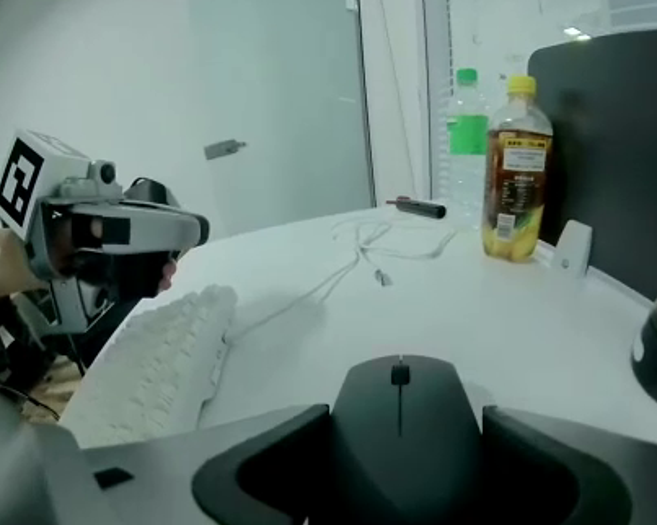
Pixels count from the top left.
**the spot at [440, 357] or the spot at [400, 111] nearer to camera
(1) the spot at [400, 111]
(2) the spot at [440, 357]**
(2)

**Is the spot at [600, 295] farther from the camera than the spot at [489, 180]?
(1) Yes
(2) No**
(2)

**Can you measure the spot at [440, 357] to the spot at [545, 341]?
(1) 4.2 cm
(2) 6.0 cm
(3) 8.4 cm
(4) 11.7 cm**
(3)

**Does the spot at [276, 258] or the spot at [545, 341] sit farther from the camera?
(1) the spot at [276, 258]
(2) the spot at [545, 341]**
(1)

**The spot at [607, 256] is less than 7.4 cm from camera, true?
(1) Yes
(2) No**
(2)

